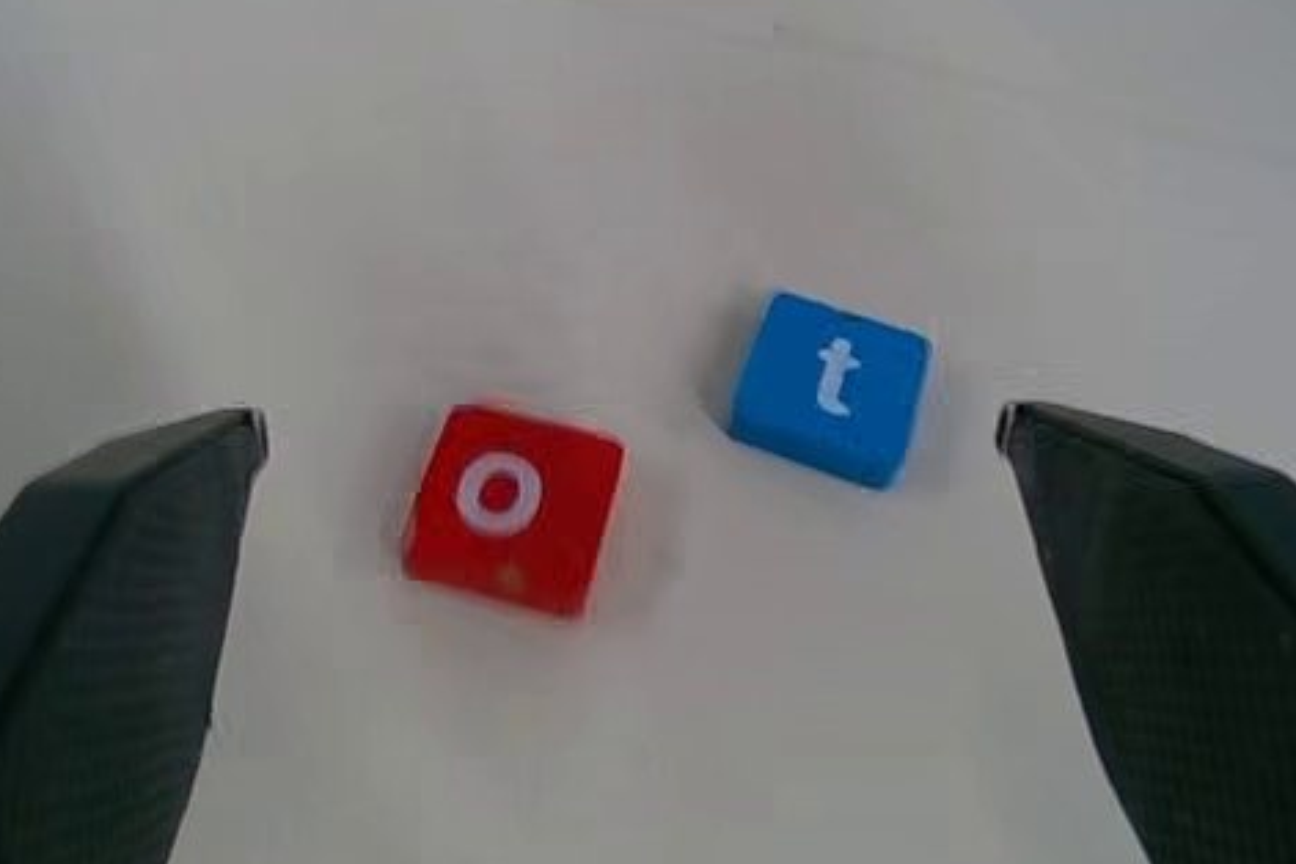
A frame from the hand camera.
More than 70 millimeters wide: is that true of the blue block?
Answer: nope
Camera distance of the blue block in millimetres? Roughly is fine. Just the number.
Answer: 198
